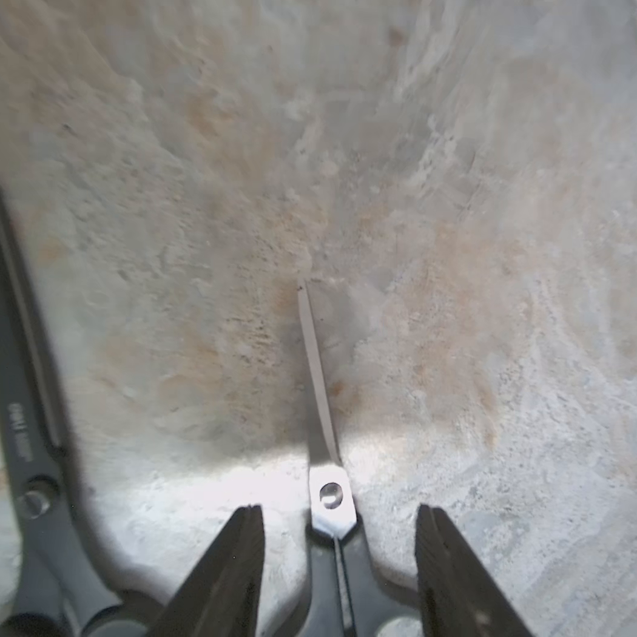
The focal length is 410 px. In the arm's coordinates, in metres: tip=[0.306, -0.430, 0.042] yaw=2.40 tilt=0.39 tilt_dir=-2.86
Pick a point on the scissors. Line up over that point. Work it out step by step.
Scissors: at (352, 605)
Spot straight below the gripper: (331, 456)
Gap right in the image ~ 0.005 m
Gap up in the image ~ -0.046 m
Image right, in the arm's axes = (cos(yaw), sin(yaw)) = (cos(2.40), sin(2.40)) = (-0.737, 0.675)
Image up, in the arm's axes = (-sin(yaw), cos(yaw)) = (-0.675, -0.737)
Move = gap right * image right + gap up * image up = 0.005 * (-0.737, 0.675) + (-0.046) * (-0.675, -0.737) = (0.027, 0.037) m
Goal = tip + move = (0.306, -0.430) + (0.027, 0.037) = (0.333, -0.393) m
Distance to move = sqrt(0.027**2 + 0.037**2) = 0.046 m
Lined up before moving (within 0.02 m)? 0.046 >= 0.02, so no
